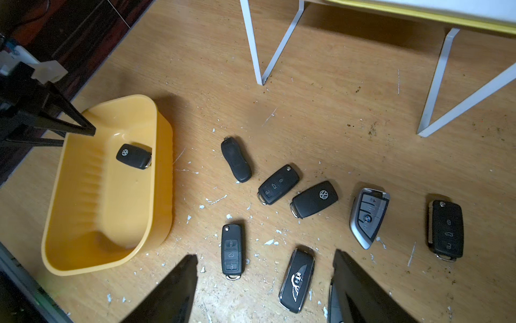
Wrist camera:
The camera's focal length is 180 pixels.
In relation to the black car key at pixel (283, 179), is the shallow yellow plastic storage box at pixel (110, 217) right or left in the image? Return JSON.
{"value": "left"}

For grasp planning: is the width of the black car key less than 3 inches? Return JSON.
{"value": true}

